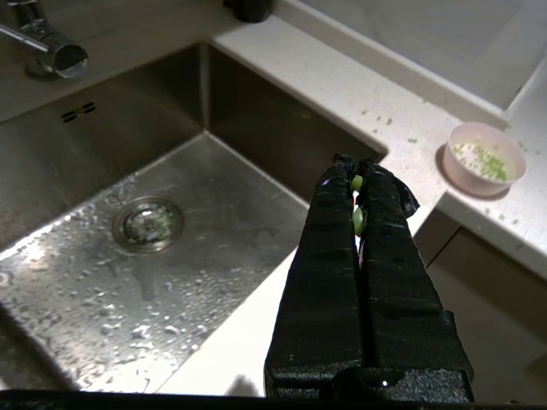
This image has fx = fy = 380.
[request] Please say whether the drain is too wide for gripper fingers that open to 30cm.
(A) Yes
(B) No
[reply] B
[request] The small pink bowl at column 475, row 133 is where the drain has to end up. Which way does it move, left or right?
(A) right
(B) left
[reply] A
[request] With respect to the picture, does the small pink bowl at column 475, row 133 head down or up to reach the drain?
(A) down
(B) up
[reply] A
